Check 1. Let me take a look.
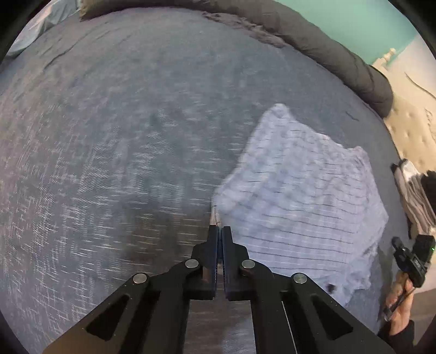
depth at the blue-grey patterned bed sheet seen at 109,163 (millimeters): 126
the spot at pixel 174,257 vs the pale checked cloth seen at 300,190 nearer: spot at pixel 174,257
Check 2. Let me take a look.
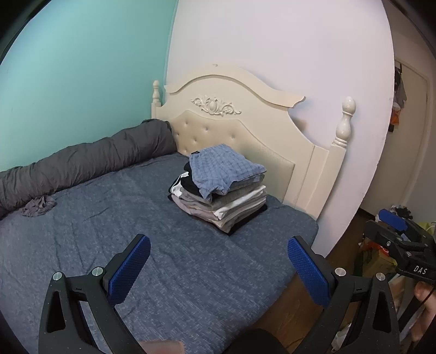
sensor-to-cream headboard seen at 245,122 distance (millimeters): 769
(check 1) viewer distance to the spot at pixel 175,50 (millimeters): 215
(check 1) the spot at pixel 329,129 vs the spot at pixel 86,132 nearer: spot at pixel 86,132
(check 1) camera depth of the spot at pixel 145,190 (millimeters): 131
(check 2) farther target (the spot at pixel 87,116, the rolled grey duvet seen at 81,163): spot at pixel 87,116
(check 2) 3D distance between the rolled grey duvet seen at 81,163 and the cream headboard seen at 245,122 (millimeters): 980
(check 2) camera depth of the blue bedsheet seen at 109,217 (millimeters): 612
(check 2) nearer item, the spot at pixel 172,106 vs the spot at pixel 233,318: spot at pixel 233,318
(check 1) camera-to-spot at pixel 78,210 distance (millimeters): 104
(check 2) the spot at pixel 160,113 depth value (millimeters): 1214
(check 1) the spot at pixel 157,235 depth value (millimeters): 123
